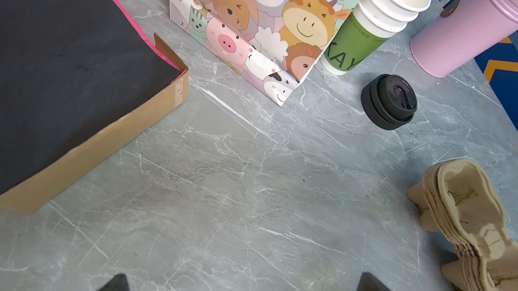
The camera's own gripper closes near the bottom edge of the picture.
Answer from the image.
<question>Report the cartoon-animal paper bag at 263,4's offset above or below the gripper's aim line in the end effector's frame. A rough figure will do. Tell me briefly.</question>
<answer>Around 11 cm up, I think.</answer>
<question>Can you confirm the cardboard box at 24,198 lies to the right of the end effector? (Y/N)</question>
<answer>N.</answer>
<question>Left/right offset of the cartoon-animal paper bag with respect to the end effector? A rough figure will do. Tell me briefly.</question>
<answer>About 2 cm to the right, I think.</answer>
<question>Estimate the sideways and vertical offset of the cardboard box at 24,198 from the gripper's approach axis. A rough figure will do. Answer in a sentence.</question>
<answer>The gripper should go 19 cm to the left and 4 cm down.</answer>
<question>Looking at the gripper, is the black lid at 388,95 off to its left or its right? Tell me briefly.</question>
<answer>Easy: right.</answer>
